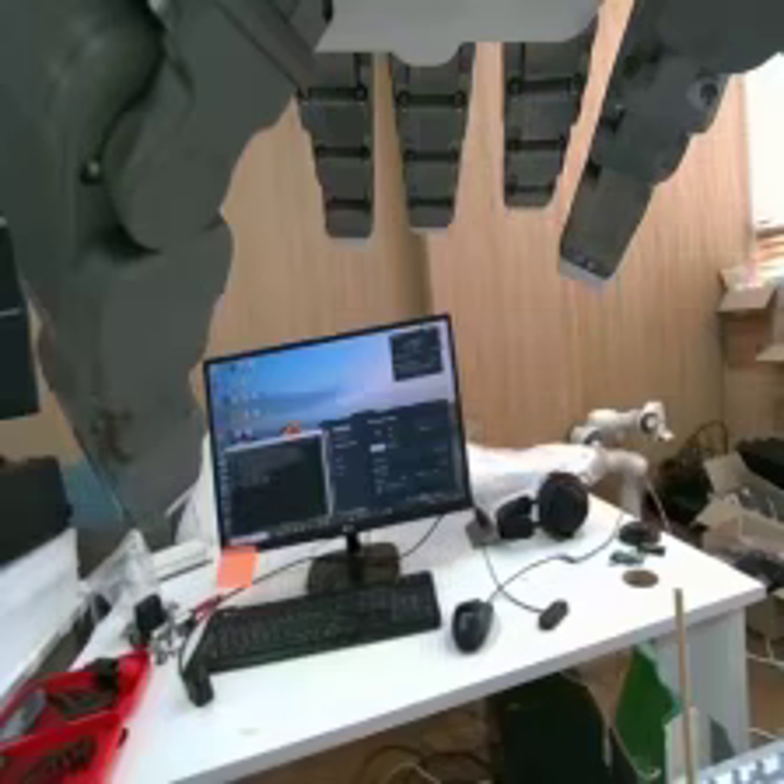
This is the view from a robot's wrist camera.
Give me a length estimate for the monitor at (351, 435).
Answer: Roughly 52.9 cm
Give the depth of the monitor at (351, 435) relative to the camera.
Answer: Roughly 103.2 cm
